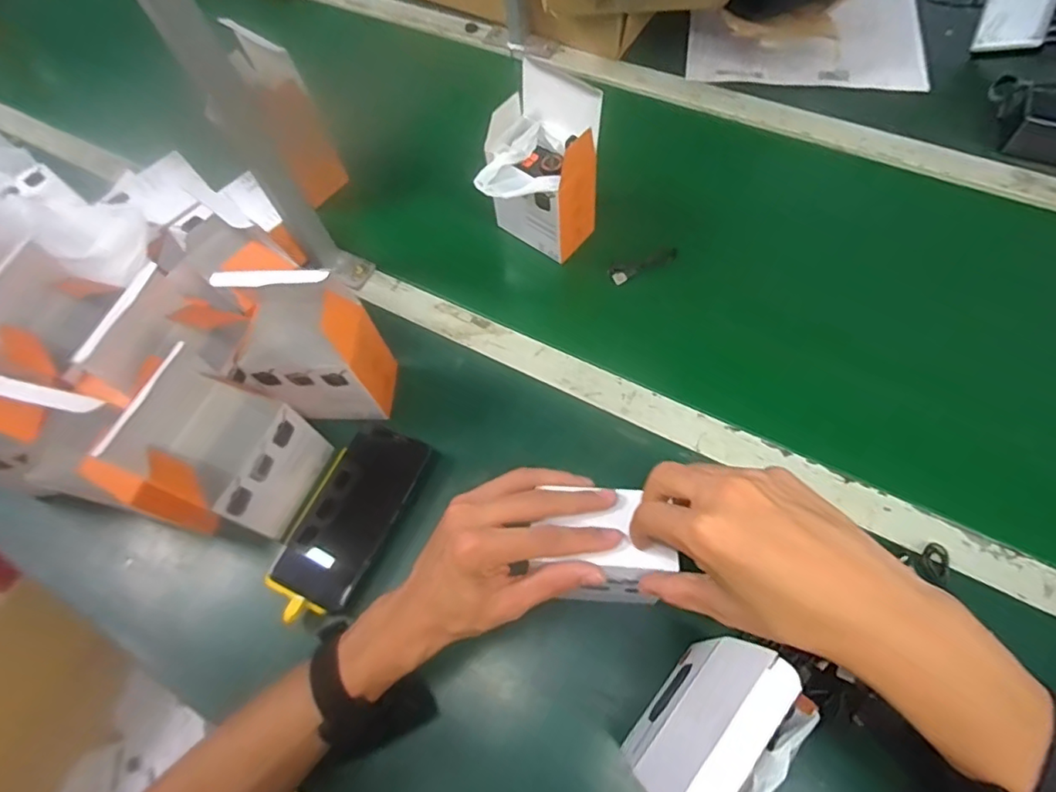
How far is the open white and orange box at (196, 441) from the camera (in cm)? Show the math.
Edges: (125, 408), (298, 511)
True span ≈ 16.7 cm
Span in pixels = sqrt((298 - 125)^2 + (511 - 408)^2) = 201 px
Focal length ≈ 560 px
Distance from the camera = focal length * true span / span in pixels = 560 * 16.7 / 201 = 46.5 cm
